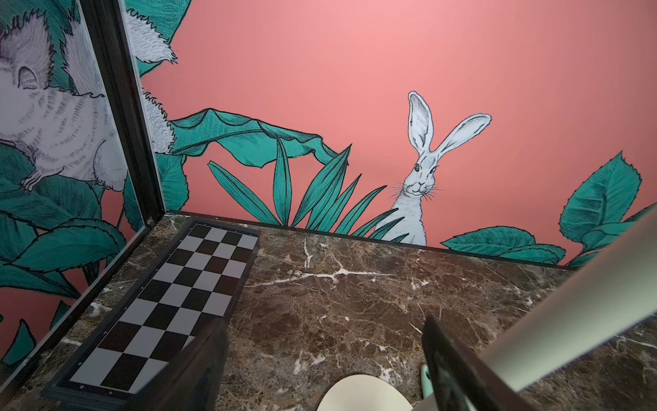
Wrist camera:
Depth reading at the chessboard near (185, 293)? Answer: The depth is 301 mm.
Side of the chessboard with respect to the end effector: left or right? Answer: It's left for the chessboard.
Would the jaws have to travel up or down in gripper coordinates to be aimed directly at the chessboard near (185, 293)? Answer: The gripper should go down.
